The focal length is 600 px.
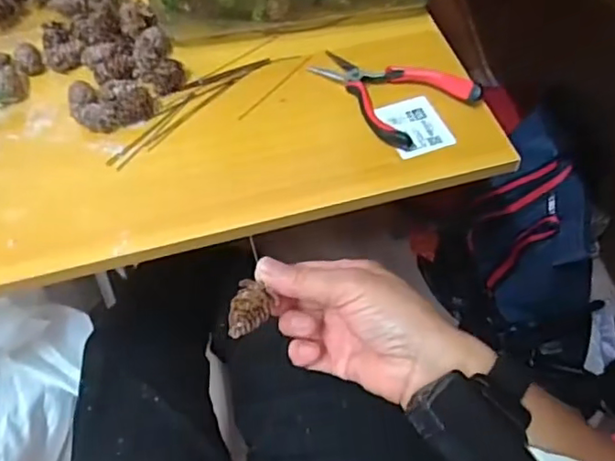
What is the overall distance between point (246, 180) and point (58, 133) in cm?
16.7

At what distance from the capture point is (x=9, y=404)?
26.48 inches

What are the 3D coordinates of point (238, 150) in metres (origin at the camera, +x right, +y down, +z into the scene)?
(-0.057, -0.066, 0.497)

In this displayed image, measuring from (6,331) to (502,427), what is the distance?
22.05 inches

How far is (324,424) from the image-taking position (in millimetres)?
452

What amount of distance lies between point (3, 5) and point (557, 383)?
841mm

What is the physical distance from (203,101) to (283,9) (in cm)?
11.4

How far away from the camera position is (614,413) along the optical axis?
0.85 m

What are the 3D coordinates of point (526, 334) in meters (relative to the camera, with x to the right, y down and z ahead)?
(0.329, 0.156, 0.900)

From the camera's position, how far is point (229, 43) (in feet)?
1.82

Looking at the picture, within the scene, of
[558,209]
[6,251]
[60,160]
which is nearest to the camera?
[6,251]

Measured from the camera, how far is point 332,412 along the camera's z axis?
0.45 m

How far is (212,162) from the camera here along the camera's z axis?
1.609ft

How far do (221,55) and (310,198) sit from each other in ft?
0.59

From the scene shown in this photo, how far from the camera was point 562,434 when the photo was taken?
2.770ft

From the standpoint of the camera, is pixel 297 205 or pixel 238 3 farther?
pixel 238 3

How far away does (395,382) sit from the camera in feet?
1.09

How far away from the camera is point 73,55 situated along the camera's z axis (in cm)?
52.9

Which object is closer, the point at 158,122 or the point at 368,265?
the point at 368,265

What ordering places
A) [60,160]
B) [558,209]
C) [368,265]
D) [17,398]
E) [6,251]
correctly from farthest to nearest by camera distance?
[558,209] → [17,398] → [60,160] → [6,251] → [368,265]

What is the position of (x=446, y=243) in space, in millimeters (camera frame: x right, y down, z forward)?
(225, 22, 972)

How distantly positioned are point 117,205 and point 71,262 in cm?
5.6

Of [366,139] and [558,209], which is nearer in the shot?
[366,139]
